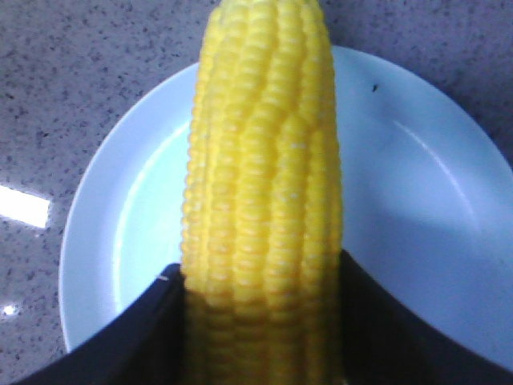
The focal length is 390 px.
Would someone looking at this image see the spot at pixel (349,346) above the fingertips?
nope

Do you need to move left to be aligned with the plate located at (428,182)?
nope

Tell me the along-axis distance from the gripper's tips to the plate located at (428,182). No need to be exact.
0.05 metres

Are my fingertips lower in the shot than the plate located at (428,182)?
yep

